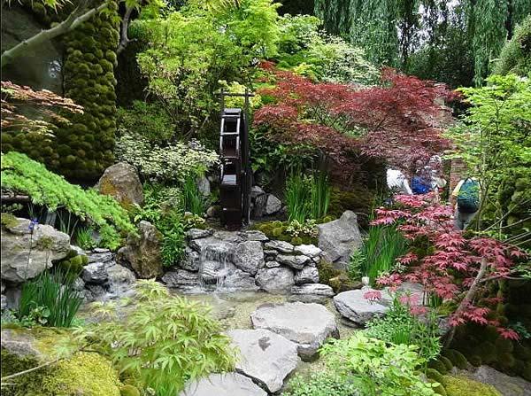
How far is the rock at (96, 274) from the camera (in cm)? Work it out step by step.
Edges: (81, 274), (108, 274)
Physical size ≈ 29.2 cm
Size in the image = 108 - 81 = 27 px
Focal length ≈ 440 px
Distance from the camera = focal length * physical size / size in the image = 440 * 29.2 / 27 = 475.9 cm
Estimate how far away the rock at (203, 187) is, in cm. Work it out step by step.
Edges: (202, 175), (204, 196)
Physical size ≈ 34.7 cm
Size in the image = sqrt((204 - 202)^2 + (196 - 175)^2) = 21 px
Distance from the camera = focal length * physical size / size in the image = 440 * 34.7 / 21 = 727.0 cm
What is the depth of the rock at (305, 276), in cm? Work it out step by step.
Edges: (294, 276), (319, 276)
Physical size ≈ 31.6 cm
Size in the image = 319 - 294 = 25 px
Distance from the camera = focal length * physical size / size in the image = 440 * 31.6 / 25 = 556.2 cm
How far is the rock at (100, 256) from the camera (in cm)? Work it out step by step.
Edges: (86, 255), (114, 255)
Physical size ≈ 31.5 cm
Size in the image = 114 - 86 = 28 px
Distance from the camera = focal length * physical size / size in the image = 440 * 31.5 / 28 = 495.0 cm
